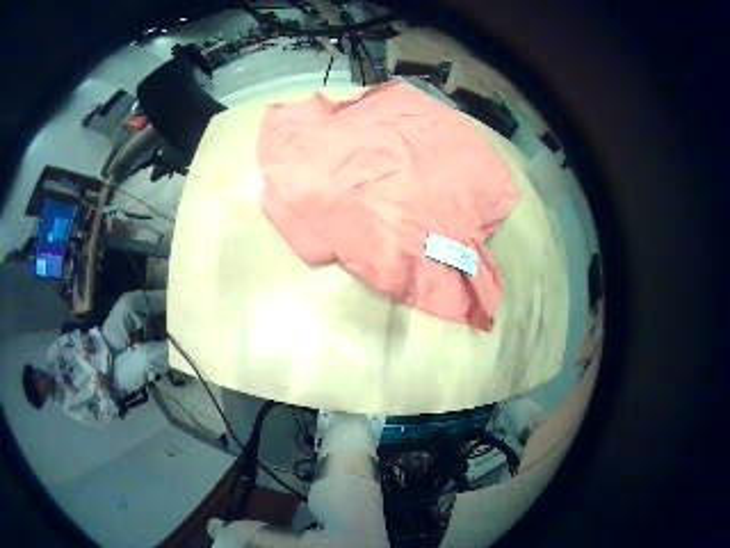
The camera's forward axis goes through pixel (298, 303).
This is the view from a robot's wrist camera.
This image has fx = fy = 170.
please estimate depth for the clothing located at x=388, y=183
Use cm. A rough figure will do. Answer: I'd estimate 22 centimetres.
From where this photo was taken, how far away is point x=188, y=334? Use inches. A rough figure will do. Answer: Close to 13 inches.
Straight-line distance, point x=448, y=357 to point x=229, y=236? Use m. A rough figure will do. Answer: ~0.44 metres
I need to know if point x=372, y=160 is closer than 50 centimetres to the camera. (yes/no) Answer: yes
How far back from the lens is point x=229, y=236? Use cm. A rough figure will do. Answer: Roughly 30 centimetres.
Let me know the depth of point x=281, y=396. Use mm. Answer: Roughly 284 millimetres.
